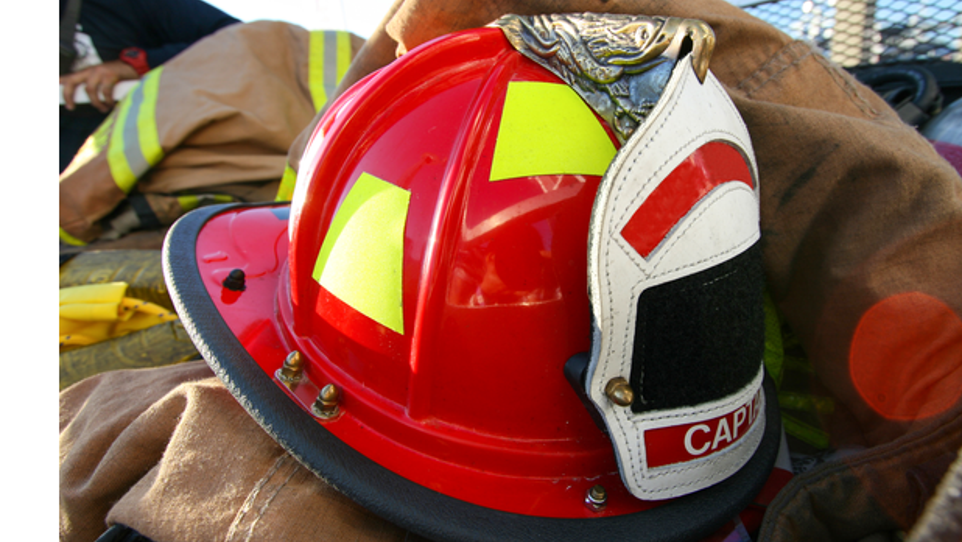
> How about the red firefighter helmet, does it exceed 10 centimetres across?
yes
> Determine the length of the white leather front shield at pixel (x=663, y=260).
Around 15.7 centimetres, longest side.
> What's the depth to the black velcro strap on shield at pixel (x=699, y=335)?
That's 23.4 centimetres.
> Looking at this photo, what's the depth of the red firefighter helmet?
23.7 centimetres from the camera.
